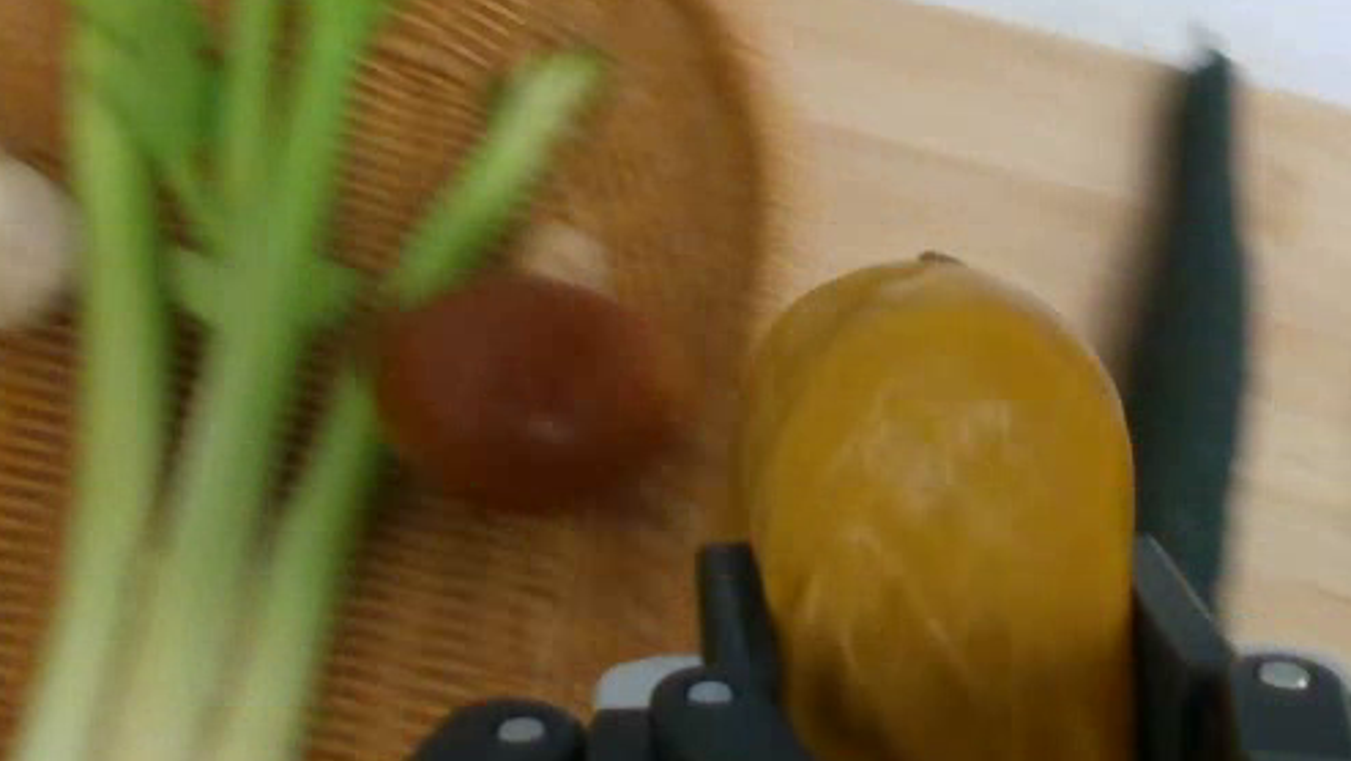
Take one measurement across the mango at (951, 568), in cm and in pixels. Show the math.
Actual size: about 3.9 cm
Edges: (760, 573), (1132, 565)
Size in pixels = sqrt((1132 - 760)^2 + (573 - 565)^2) = 372 px
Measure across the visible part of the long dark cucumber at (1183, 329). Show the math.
Actual size: about 3.2 cm
Edges: (1129, 328), (1249, 332)
Size in pixels = sqrt((1249 - 1129)^2 + (332 - 328)^2) = 120 px
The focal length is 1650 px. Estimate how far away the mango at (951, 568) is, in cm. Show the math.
Depth = focal length * actual size / size in pixels = 1650 * 3.9 / 372 = 17.3 cm
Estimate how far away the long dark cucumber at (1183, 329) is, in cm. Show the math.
Depth = focal length * actual size / size in pixels = 1650 * 3.2 / 120 = 44.0 cm
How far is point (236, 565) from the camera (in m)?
0.398
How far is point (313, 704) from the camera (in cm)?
40.4
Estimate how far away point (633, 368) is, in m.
0.379
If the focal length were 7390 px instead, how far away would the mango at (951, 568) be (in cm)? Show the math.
Depth = focal length * actual size / size in pixels = 7390 * 3.9 / 372 = 77.5 cm
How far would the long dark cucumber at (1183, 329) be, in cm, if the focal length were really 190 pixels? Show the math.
Depth = focal length * actual size / size in pixels = 190 * 3.2 / 120 = 5.1 cm
